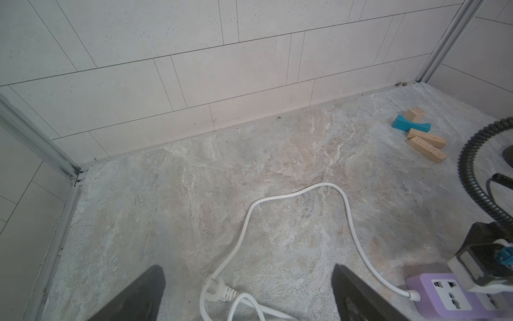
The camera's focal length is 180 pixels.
Q1. For pointing straight at the lilac power strip, is the needed shift up or down in the camera frame? Tell me briefly.
A1. Down from the camera's view.

Q2. Gripper needs to go left or right to reach the lilac power strip? Tell me briefly.
A2. From what I can see, right.

Q3. How far does the arm still need to advance before the fingertips are even with the lilac power strip? In inches, please. Round it. Tell me briefly.
A3. Around 3 inches forward.

